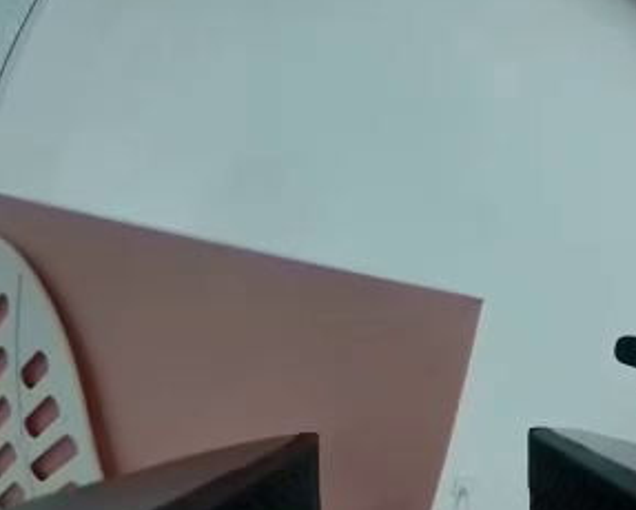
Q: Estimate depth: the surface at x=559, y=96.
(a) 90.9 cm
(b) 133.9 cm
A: (a) 90.9 cm
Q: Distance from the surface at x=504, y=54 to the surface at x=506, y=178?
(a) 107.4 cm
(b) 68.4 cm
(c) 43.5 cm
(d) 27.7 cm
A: (c) 43.5 cm
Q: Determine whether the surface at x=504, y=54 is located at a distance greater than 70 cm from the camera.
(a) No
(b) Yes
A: (b) Yes
